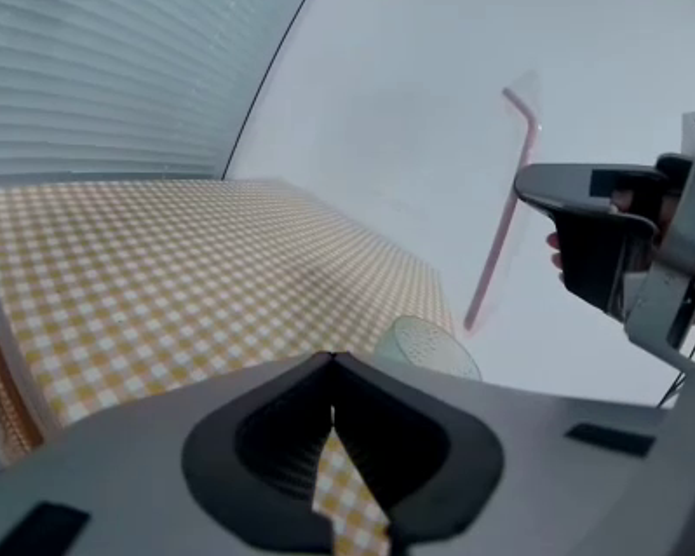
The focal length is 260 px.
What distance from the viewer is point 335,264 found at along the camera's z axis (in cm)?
47.1

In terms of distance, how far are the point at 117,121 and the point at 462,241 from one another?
829 millimetres

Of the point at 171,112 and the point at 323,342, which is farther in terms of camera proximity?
the point at 171,112

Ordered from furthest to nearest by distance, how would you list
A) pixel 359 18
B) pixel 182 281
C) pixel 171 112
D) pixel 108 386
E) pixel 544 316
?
1. pixel 544 316
2. pixel 359 18
3. pixel 171 112
4. pixel 182 281
5. pixel 108 386

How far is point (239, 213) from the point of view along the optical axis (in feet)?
1.450

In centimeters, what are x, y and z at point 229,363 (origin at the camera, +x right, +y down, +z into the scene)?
(-9.5, 7.2, 20.2)

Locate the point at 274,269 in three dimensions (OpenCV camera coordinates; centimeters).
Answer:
(-10.0, -1.0, 35.4)

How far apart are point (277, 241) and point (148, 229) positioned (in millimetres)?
204

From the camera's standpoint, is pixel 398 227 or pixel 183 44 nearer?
pixel 183 44

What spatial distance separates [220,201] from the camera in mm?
440

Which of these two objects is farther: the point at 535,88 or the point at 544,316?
the point at 544,316

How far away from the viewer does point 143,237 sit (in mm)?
253

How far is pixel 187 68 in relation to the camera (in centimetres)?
29.8

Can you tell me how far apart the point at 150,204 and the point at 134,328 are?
0.231m

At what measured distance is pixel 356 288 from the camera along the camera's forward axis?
1.414ft

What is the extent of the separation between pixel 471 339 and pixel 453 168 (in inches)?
21.07

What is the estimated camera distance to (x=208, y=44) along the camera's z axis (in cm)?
29.5

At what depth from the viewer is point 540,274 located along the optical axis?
69.6 cm

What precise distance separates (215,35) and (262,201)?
0.349 metres

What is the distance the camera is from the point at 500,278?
737 millimetres

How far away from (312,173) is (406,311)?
534 millimetres

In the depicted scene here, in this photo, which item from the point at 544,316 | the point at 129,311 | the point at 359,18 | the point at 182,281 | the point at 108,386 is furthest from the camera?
the point at 544,316

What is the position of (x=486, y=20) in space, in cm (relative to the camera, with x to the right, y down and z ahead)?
(39.5, -65.2, 45.1)
